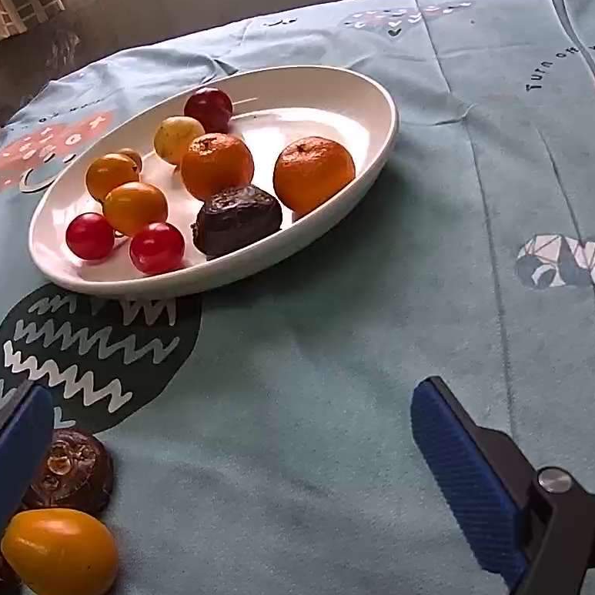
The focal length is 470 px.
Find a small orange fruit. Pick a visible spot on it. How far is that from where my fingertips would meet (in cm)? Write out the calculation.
Where the fingertips would meet: at (240, 385), depth: about 12.9 cm
Small orange fruit: at (136, 205), depth: about 27.3 cm
Forward = object depth - fingertip depth = 27.3 - 12.9 = 14.4 cm
Right of the fingertips: about -5.9 cm
Down from the fingertips: about -6.6 cm
Total distance = sqrt(forward^2 + right^2 + down^2) = sqrt(14.4^2 + (-5.9)^2 + (-6.6)^2) = 16.9 cm
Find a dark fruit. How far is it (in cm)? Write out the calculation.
Location: (239, 215)
Edge pixels: (192, 235), (276, 201)
Span in the image = sqrt((276 - 192)^2 + (235 - 201)^2) = 91 px
True span: about 4.7 cm
Distance from the camera = focal length * true span / span in the image = 470 * 4.7 / 91 = 24.3 cm
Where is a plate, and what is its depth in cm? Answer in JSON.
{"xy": [308, 100], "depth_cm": 34.8}
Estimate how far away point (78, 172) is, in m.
0.37
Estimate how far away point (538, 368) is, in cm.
14.5
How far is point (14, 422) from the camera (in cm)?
9.0
